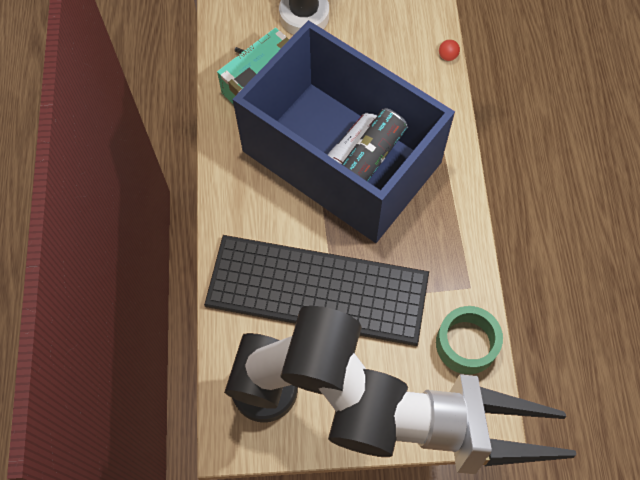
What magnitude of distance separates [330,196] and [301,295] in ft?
0.569

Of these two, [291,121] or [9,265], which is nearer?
[291,121]

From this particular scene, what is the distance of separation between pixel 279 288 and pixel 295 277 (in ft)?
0.108

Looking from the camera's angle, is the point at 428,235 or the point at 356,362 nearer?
the point at 356,362

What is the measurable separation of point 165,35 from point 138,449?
140.8 centimetres

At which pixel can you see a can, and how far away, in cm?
(375, 144), 133.8 cm

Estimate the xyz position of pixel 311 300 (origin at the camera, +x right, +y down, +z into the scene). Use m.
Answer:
(-0.014, 0.100, 1.347)

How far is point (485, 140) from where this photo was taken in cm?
246.8

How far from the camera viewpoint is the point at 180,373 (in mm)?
2190

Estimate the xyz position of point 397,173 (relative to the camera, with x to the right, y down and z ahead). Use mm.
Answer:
(120, -103, 1267)

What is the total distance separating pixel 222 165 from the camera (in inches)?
57.80

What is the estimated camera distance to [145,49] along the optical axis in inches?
102.78

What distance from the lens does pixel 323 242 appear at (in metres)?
1.407

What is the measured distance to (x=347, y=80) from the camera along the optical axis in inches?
56.42

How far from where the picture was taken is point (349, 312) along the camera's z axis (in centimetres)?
133.8

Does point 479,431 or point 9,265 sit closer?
point 479,431

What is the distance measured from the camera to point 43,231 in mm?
1223

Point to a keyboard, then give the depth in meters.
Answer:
(317, 281), 1.360 meters

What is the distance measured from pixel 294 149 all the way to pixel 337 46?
19.8 cm
